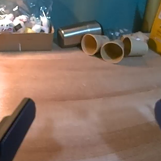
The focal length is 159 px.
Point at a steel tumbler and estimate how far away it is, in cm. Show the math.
Position in the image: (79, 33)
Edges: (57, 39), (102, 28)
Size in pixels = sqrt((102 - 57)^2 + (39 - 28)^2) = 46 px
Actual size: about 17.1 cm
Distance from the camera = focal length * actual size / size in pixels = 159 * 17.1 / 46 = 59.1 cm
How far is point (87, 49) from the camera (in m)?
0.551
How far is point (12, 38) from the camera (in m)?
0.448
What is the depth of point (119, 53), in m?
0.524
